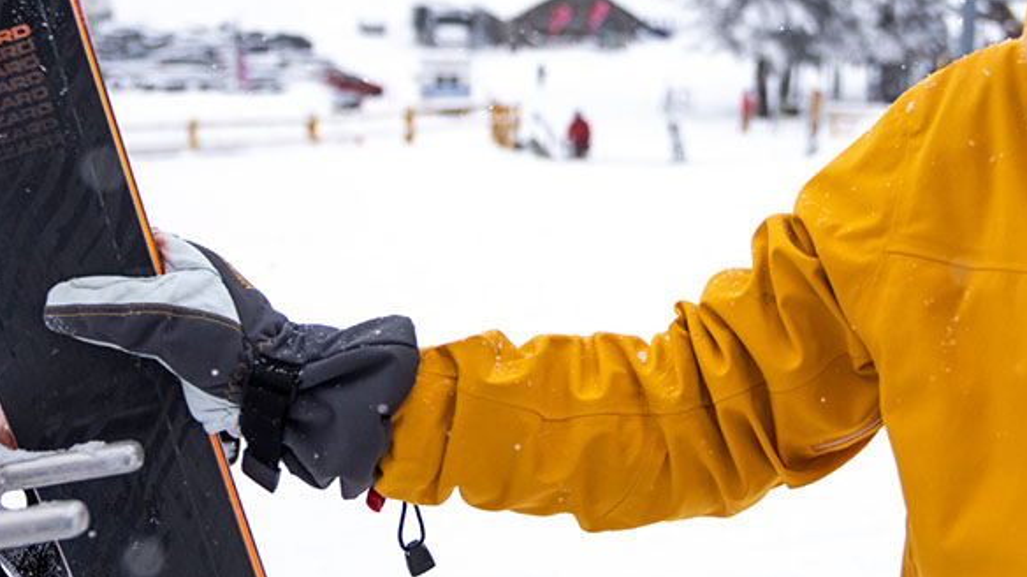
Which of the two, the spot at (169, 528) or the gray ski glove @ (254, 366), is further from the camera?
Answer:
The spot at (169, 528)
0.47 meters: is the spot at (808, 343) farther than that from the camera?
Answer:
Yes
